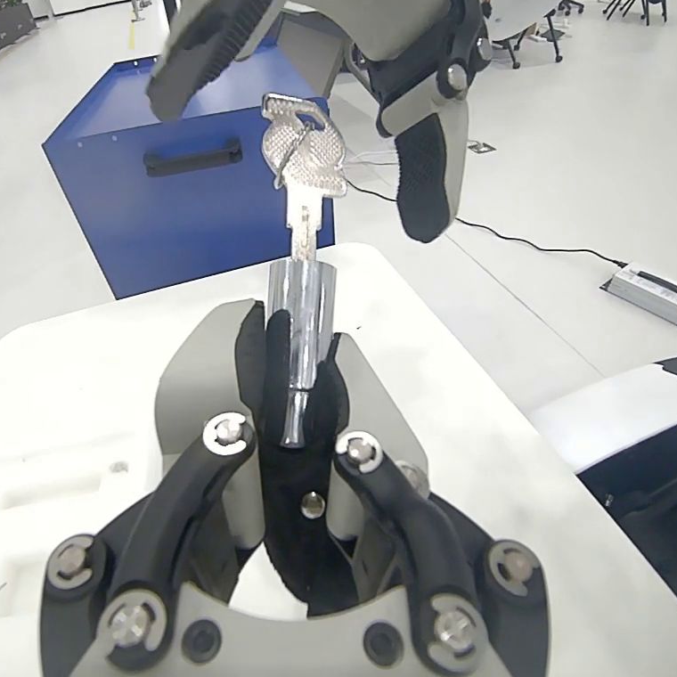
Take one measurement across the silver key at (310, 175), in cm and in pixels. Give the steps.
Physical size: about 2.1 cm
Endpoints: (275, 177), (343, 175)
Size in pixels = sqrt((343 - 275)^2 + (177 - 175)^2) = 68 px
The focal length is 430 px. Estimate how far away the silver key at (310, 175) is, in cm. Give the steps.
Depth = focal length * physical size / size in pixels = 430 * 2.1 / 68 = 13.3 cm
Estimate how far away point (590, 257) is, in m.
1.614
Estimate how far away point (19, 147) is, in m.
3.252
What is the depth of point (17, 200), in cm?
252.2
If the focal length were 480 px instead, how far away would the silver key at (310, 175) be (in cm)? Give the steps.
Depth = focal length * physical size / size in pixels = 480 * 2.1 / 68 = 14.8 cm
